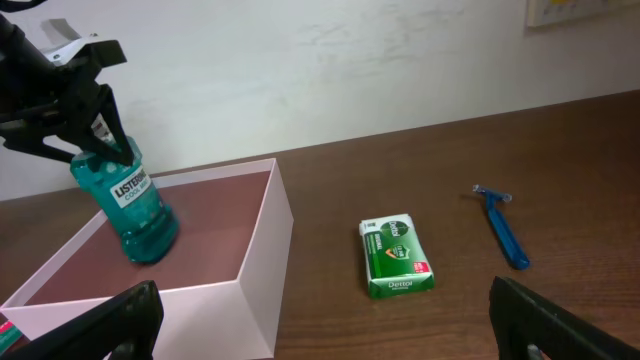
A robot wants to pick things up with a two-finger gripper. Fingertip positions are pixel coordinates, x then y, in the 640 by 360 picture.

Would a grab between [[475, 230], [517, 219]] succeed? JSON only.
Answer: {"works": true}

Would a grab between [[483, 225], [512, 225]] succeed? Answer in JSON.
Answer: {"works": true}

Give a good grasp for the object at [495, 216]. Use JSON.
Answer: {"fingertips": [[480, 226], [515, 224]]}

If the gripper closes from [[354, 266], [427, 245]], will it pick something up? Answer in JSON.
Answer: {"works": true}

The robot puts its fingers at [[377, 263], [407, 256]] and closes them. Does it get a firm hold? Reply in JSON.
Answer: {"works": false, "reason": "too_narrow"}

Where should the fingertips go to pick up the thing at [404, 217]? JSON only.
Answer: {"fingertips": [[355, 264], [430, 254]]}

